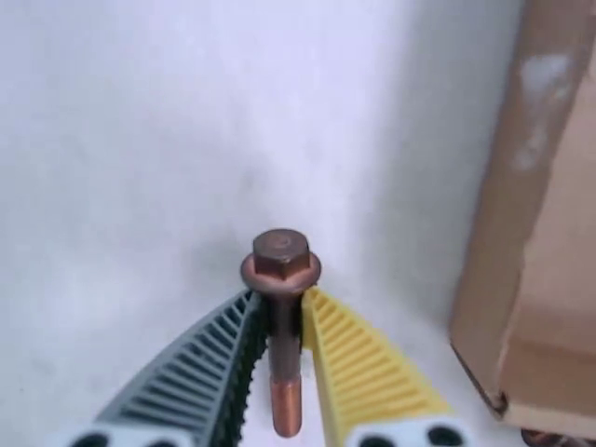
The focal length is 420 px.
Question: What's the depth to the copper-coloured hex-flange bolt at pixel 281,265 in inches? Roughly is fine. Digits only.
Answer: 4

Question: What's the depth to point 248,132 in inches? Roughly is fine. Digits only.
Answer: 5

Question: What's the depth to point 158,88 in inches? Roughly is fine. Digits only.
Answer: 5

